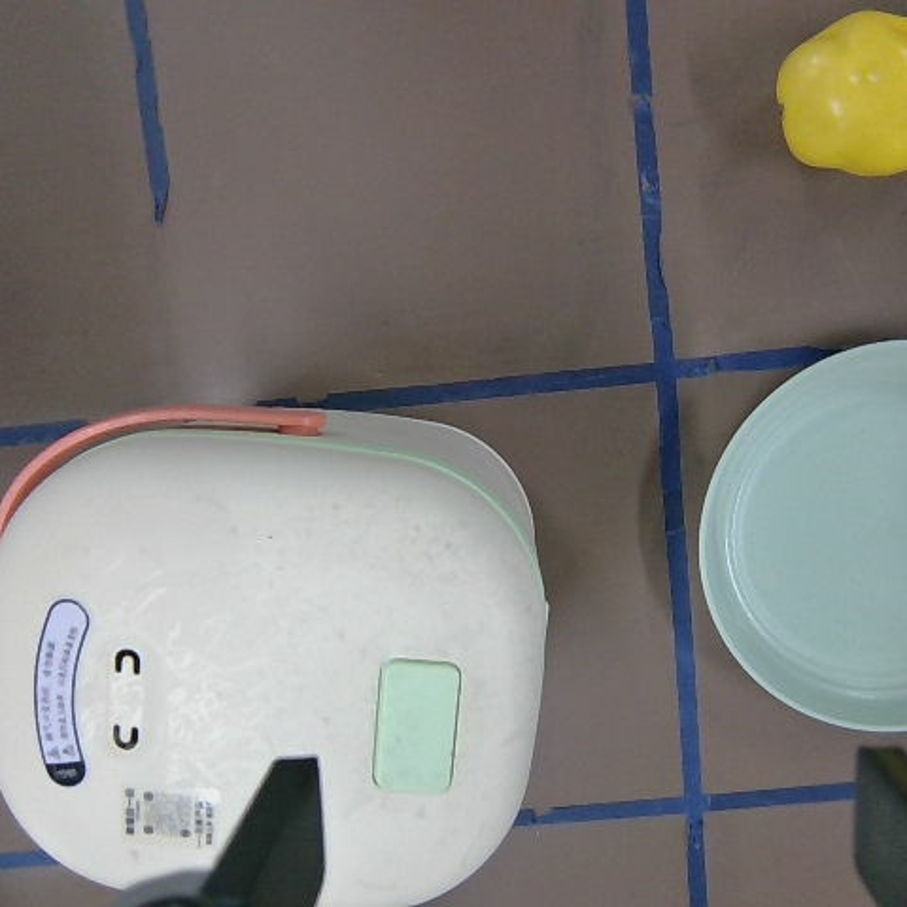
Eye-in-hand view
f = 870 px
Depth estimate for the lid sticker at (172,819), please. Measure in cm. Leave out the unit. 29.0
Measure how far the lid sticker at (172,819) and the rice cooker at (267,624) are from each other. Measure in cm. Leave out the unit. 7.6
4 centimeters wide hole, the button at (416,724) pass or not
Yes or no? yes
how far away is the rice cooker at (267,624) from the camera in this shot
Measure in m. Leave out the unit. 0.281
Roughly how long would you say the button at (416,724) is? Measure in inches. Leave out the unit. 1.8
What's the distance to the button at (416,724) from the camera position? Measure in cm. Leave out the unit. 28.5
